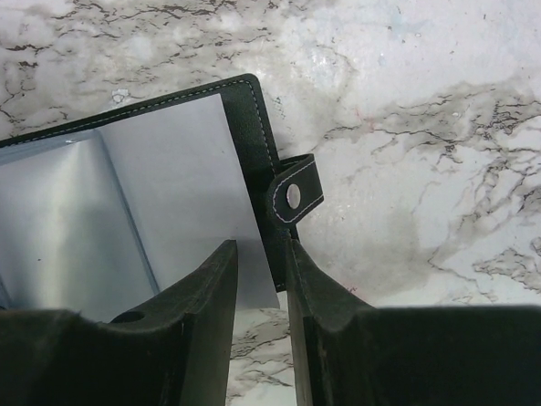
what depth is the surface at (x=330, y=46) at -> 17.0 centimetres
I want to know how far the surface at (x=223, y=224) is from the camera. -> 15.8 centimetres
Find the depth of the surface at (x=121, y=66). -> 15.7 centimetres
How far is the surface at (x=158, y=7) from me, looking through this camera? -> 15.4 centimetres
